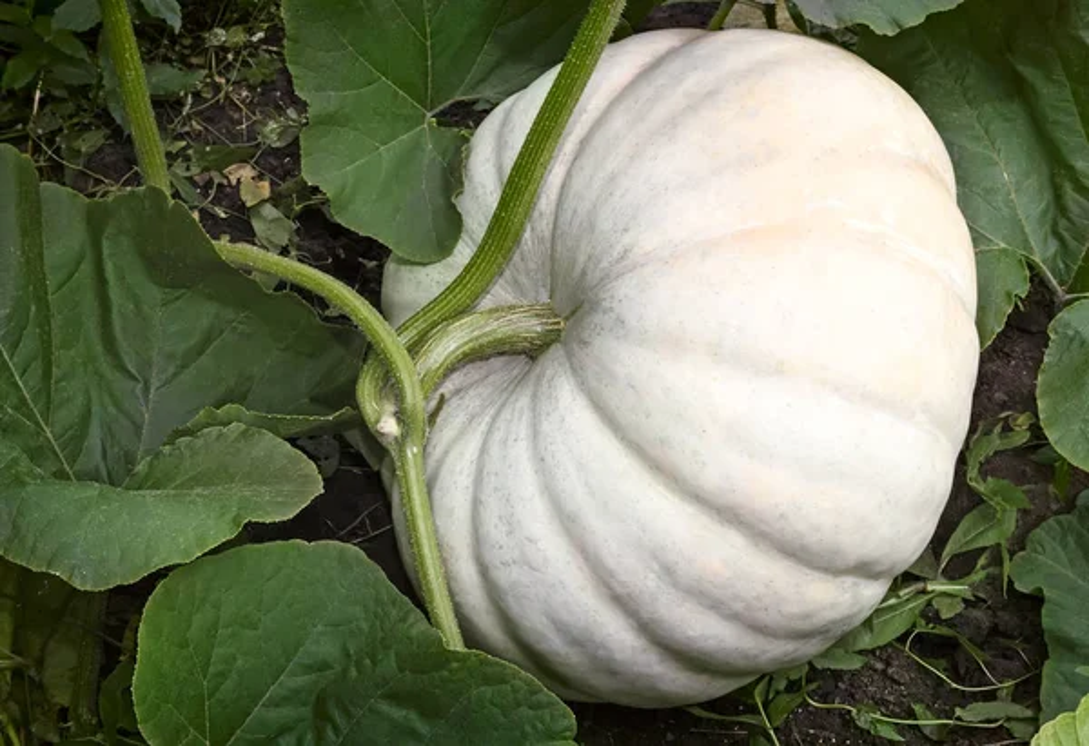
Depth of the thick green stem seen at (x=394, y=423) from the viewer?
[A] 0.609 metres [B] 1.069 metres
[B] 1.069 metres
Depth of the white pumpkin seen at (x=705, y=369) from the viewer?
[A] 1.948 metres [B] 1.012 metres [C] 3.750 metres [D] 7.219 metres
[B] 1.012 metres
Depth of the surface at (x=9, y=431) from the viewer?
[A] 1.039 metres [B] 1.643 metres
[A] 1.039 metres
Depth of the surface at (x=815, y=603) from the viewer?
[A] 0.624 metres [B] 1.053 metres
[B] 1.053 metres
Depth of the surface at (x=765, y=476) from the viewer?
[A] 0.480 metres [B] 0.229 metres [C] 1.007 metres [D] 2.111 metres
[C] 1.007 metres
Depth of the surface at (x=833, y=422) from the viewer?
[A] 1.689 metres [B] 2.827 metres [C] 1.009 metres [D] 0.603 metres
[C] 1.009 metres
